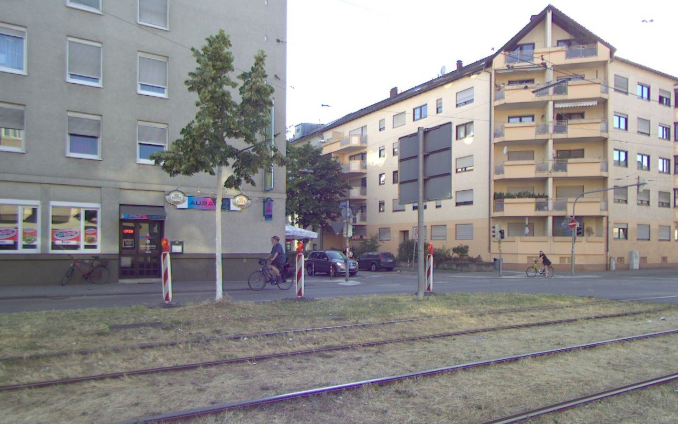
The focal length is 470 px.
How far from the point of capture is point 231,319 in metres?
8.30

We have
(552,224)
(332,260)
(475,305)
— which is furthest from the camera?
(552,224)

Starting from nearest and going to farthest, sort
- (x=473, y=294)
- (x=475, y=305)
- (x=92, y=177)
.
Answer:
(x=475, y=305) → (x=473, y=294) → (x=92, y=177)

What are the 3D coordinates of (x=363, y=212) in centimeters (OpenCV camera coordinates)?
(268, 5, 5233)

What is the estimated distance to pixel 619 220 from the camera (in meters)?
38.1

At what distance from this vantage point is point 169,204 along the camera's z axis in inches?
767

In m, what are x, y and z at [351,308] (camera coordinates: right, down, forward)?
(0.27, 1.92, 9.64)

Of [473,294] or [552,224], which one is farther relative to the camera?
[552,224]

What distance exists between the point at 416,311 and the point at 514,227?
1229 inches

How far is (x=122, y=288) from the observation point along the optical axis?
1540 cm

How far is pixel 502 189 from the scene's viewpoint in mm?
38512

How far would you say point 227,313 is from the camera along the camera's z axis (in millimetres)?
8778

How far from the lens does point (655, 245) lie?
40.6 metres

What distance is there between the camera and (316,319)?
28.1 feet

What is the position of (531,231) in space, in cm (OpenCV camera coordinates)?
(1528, 150, 3784)

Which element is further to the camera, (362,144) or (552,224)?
(362,144)

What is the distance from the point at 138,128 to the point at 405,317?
14804 millimetres

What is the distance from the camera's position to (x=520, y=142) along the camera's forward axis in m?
38.5

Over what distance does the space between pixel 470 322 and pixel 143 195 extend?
49.2 feet

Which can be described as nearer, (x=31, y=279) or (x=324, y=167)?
(x=31, y=279)

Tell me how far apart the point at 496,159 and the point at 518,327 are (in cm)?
3261

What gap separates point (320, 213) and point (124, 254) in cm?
3040

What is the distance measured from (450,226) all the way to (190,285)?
29.2 metres
